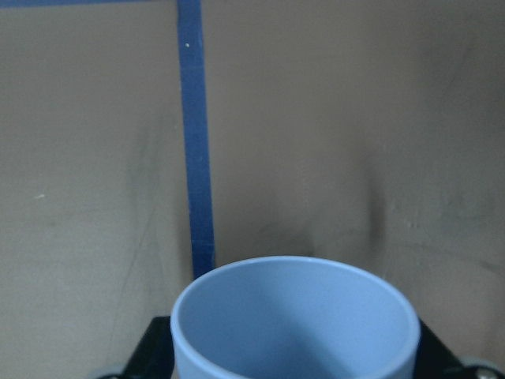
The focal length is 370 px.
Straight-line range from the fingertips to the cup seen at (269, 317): 1.8 cm.
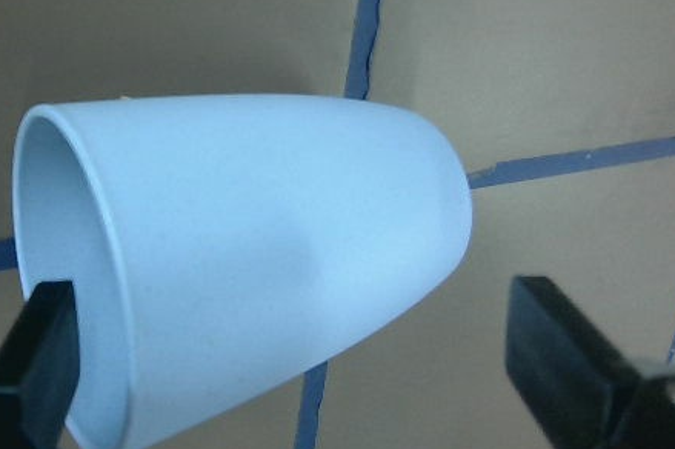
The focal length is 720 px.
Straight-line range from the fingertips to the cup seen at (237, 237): 2.6 cm.
